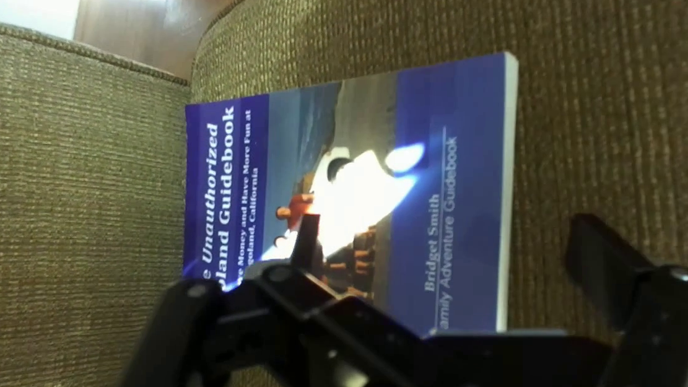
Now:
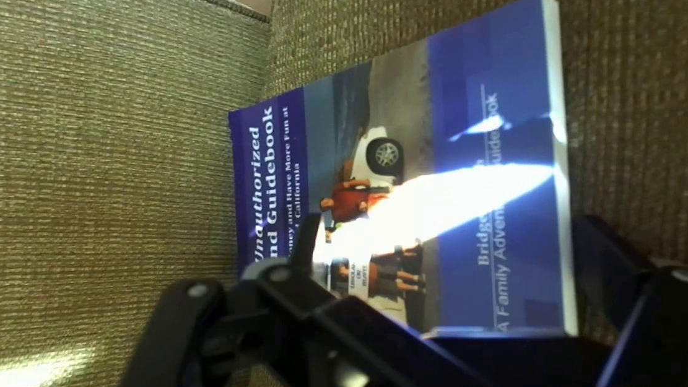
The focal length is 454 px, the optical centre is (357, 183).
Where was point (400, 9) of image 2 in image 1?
[297, 67]
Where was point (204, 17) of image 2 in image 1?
[127, 83]
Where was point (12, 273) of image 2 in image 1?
out of view
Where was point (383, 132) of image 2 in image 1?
moved
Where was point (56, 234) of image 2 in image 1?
out of view
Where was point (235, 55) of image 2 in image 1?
[158, 115]
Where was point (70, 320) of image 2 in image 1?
out of view
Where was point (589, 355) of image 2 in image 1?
on the gripper
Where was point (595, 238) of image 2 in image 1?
on the gripper
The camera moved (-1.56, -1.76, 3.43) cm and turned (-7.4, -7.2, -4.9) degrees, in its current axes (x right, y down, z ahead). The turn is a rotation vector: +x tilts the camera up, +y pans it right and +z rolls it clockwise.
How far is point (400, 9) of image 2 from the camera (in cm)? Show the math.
Match in image 1: (297, 67)
Lens distortion: small
Corrected for the turn = (297, 67) rotated by (7.4, 7.2, 4.9) degrees = (366, 1)
Parallax in x = 366 - 400 = -34 px
Pixels from centre = 366 - 357 = 9 px
Depth = (focal length × move right - pixels from centre × move ahead) / parallax = (454 × (-1.56) - 9 × 3.43) / (-34) = (-708.24 - 30.87) / (-34) = -739.11 / (-34) = 21.7 cm
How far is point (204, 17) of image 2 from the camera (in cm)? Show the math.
Match in image 1: (127, 83)
Lens distortion: small
Corrected for the turn = (127, 83) rotated by (7.4, 7.2, 4.9) degrees = (199, 10)
Parallax in y = 10 - 17 = -7 px, too small to triangulate
Depth by eye ≈ 29.8 cm
